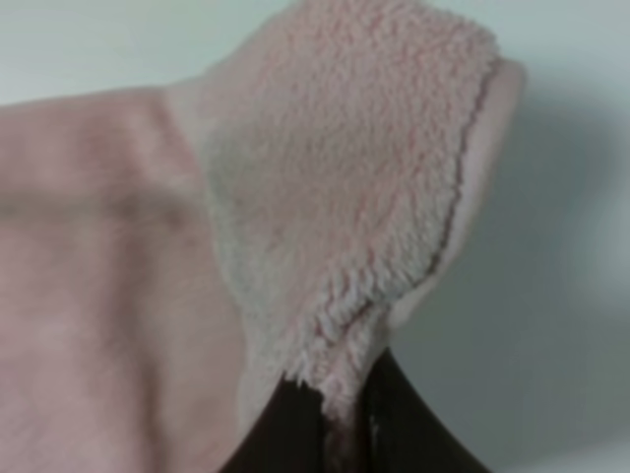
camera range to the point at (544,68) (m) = 0.23
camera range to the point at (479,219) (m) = 0.24
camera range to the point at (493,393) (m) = 0.24
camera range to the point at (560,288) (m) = 0.24
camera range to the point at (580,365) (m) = 0.24
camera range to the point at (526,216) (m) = 0.24
